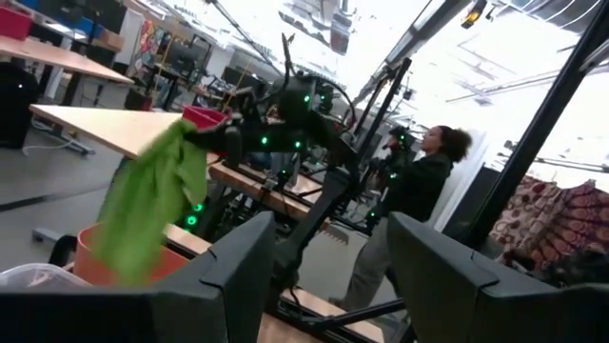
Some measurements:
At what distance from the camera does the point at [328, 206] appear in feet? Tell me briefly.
Roughly 2.6 ft from the viewpoint.
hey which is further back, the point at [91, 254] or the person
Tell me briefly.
It would be the person.
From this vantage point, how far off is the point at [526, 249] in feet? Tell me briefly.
It's about 8.7 ft away.
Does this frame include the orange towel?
nope
